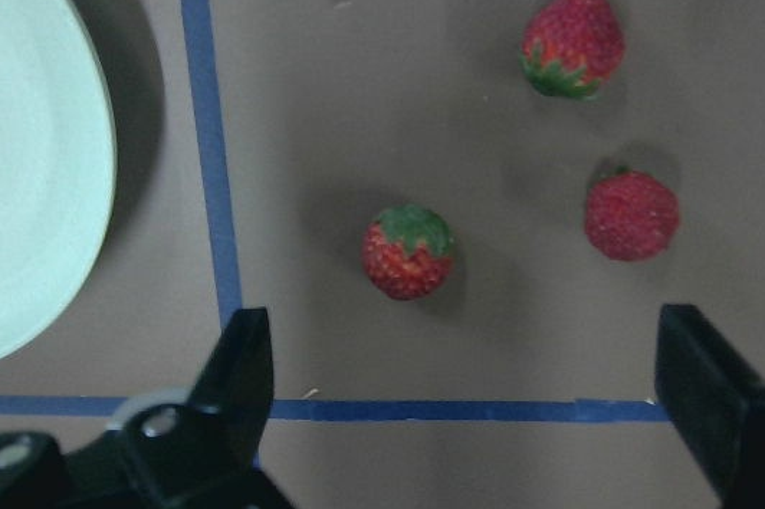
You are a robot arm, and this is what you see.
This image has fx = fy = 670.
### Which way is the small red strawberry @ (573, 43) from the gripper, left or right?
Right.

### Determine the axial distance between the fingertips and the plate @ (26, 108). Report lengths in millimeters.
79 mm.

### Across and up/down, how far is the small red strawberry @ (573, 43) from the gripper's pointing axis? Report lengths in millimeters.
Right by 35 mm, up by 64 mm.

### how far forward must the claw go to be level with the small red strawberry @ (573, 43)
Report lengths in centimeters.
5.6 cm.

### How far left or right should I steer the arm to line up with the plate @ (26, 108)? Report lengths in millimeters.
Left by 147 mm.

